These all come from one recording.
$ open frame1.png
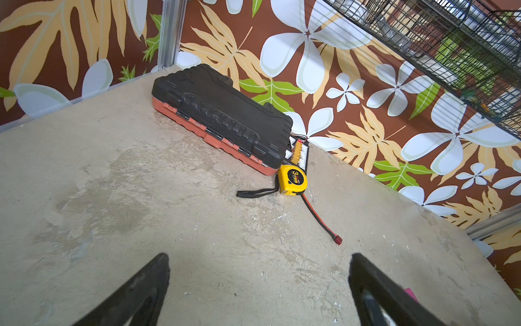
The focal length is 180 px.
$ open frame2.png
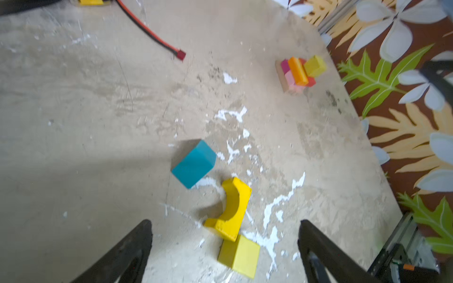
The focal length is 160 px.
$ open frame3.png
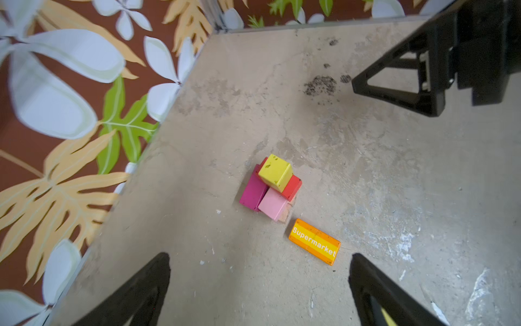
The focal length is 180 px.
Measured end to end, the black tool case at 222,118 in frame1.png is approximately 253 millimetres.
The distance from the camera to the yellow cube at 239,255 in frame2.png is 160 millimetres.
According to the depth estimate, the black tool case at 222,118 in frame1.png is 325 millimetres from the camera.
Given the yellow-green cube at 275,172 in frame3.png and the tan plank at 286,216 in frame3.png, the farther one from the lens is the tan plank.
